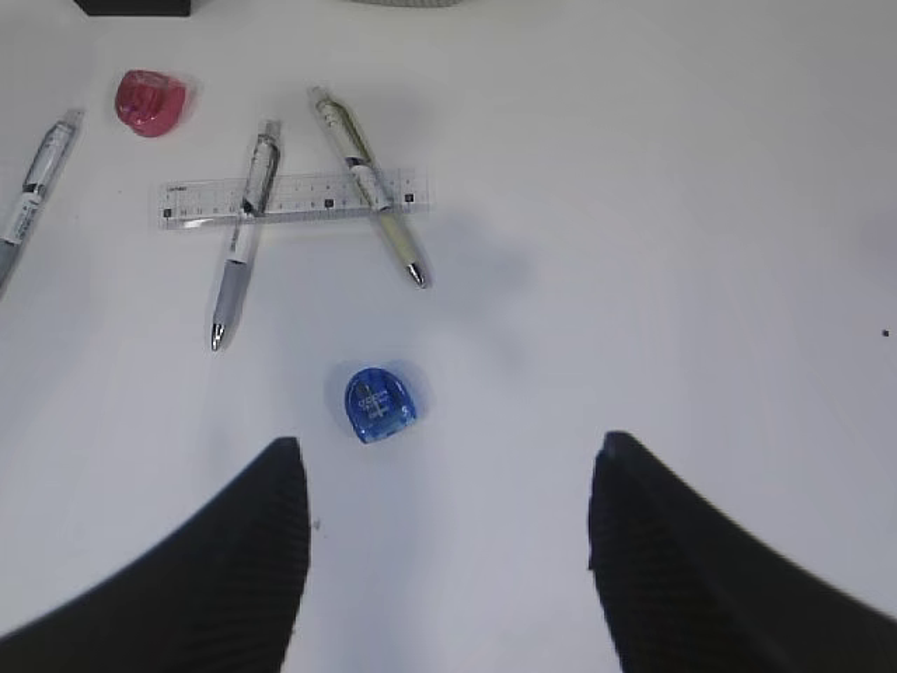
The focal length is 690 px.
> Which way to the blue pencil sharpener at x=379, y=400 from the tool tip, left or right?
left
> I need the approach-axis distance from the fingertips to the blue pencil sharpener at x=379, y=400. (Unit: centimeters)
23.8
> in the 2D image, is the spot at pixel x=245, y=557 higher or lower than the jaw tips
Lower.
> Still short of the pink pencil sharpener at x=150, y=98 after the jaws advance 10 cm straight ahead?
Yes.
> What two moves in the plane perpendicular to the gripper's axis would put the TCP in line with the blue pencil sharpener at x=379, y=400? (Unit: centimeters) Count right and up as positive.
[-3.3, -13.7]
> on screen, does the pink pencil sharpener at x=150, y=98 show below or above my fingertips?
Above.
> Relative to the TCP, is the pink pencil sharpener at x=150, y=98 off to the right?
No.
